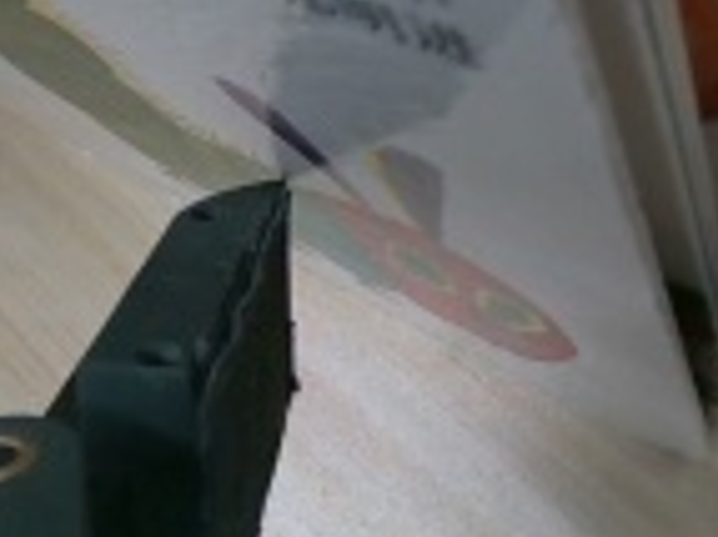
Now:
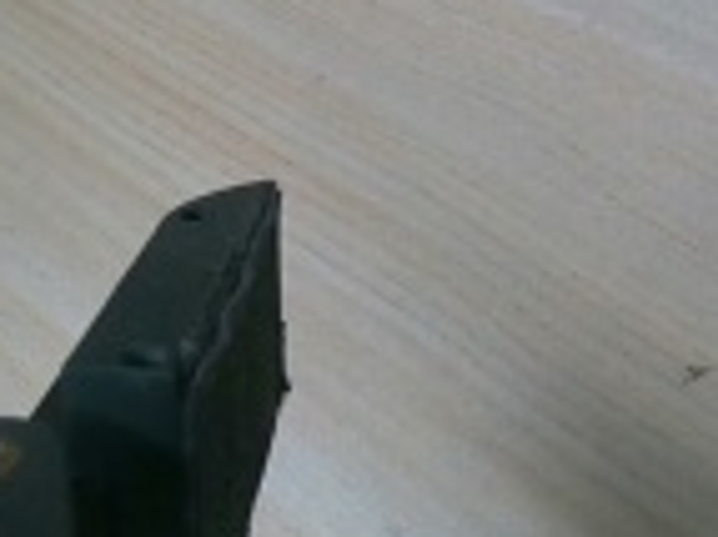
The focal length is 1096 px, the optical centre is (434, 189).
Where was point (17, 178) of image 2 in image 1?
hidden
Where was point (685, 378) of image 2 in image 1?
out of view
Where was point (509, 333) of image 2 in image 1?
out of view
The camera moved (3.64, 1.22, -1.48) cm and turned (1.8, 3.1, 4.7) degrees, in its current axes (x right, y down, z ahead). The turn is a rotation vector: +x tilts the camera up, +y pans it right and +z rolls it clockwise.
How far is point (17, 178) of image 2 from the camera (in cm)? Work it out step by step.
Match in image 1: hidden, so can't triangulate
Estimated depth ~ 18.6 cm
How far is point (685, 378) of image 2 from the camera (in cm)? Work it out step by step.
Match in image 1: out of view, so can't triangulate
Estimated depth ~ 14.2 cm
